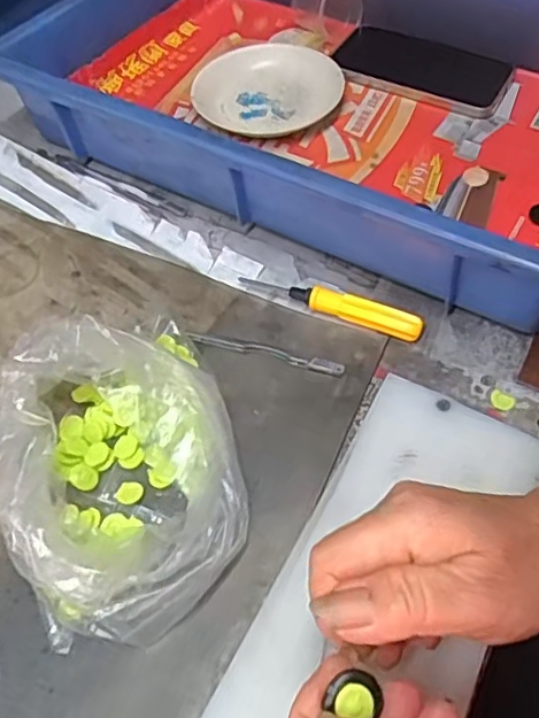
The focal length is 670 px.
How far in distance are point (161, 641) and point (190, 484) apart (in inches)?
2.72

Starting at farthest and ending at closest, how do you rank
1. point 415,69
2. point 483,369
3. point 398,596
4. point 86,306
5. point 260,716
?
point 415,69 > point 86,306 > point 483,369 > point 260,716 > point 398,596

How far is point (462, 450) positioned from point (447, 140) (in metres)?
0.250

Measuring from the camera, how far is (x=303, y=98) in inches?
20.36

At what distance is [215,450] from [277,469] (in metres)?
0.034

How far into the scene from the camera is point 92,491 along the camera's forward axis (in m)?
0.358

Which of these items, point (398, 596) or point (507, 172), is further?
point (507, 172)

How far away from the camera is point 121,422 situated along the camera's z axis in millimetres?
371

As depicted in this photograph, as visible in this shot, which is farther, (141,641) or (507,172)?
(507,172)

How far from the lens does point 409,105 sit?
0.507 m

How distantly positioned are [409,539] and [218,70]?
0.407 metres

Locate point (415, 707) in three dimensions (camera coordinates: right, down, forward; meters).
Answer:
(0.050, 0.117, 0.242)

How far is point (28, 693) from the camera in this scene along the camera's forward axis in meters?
0.314

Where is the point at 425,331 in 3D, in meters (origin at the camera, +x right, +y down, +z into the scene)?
(0.094, -0.017, 0.396)

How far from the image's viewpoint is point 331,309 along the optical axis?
401 millimetres

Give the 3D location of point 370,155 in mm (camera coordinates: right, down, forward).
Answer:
(75, -150, 478)

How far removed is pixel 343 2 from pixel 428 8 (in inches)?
3.02

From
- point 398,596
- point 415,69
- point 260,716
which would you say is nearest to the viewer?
point 398,596

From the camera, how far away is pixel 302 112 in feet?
1.659

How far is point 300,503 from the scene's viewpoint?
0.348m

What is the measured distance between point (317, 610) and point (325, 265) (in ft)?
0.795

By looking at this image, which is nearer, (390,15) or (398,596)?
(398,596)

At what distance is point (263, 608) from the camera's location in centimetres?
31.7
